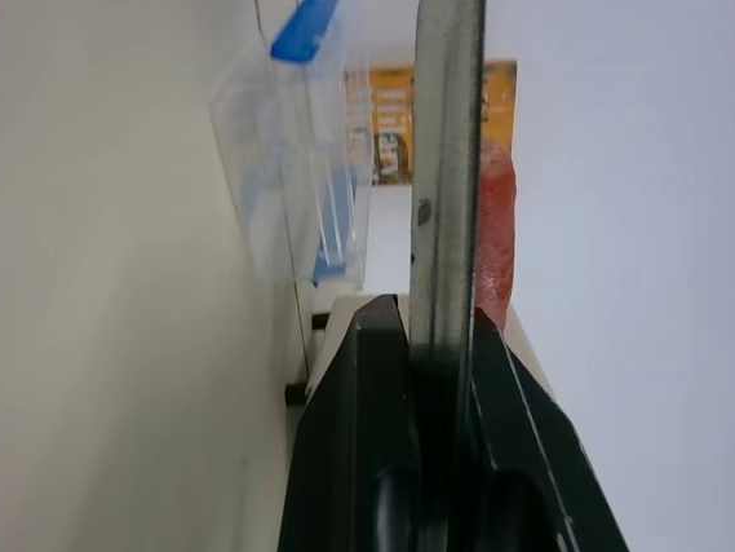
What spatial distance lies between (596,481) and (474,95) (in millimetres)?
48

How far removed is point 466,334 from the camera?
0.200 feet

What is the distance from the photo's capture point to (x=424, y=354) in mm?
63

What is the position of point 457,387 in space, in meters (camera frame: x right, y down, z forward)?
(0.011, 0.013, 0.061)

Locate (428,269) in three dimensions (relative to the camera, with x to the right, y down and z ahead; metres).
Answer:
(0.007, -0.001, 0.061)

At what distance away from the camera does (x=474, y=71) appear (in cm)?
5.8

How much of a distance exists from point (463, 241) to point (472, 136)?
0.47 inches

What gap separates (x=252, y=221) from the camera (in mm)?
252

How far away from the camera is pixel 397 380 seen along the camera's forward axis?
0.07 meters

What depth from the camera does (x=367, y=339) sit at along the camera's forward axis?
73mm

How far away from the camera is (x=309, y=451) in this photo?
62 mm

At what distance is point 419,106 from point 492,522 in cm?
5.0

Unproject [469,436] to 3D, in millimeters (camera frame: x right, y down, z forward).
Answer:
(13, 20, 63)

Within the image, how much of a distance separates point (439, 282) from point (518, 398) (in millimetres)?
20

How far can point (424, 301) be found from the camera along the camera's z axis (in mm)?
62

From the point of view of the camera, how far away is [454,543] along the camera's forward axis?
6.5 centimetres
